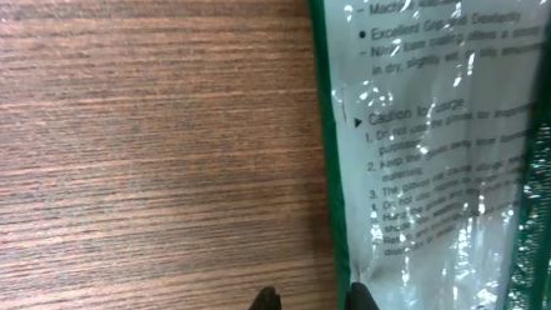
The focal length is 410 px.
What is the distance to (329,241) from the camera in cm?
11.6

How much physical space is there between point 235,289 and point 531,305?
88mm

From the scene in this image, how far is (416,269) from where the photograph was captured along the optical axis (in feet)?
0.327

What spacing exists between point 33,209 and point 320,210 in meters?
0.071

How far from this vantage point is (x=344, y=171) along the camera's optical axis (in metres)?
0.089

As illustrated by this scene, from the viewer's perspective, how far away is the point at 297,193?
0.108 meters

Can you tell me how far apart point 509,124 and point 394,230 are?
1.47 inches

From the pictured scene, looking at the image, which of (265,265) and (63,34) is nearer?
(63,34)

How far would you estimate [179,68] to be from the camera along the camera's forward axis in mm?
94

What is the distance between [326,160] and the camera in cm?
9.2

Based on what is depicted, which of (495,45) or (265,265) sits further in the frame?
(265,265)

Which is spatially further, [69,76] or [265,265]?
[265,265]

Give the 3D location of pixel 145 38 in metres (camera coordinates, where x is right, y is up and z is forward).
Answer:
(-0.028, 0.025, 0.091)

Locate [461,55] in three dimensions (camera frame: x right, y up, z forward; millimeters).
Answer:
(40, 21, 84)

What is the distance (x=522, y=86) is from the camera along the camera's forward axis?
0.089 meters

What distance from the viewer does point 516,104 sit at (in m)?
0.090

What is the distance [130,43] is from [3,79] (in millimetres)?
27

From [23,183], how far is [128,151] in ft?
0.081

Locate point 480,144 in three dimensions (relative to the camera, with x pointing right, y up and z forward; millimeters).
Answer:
(49, 3, 92)

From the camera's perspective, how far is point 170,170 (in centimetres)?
10.2
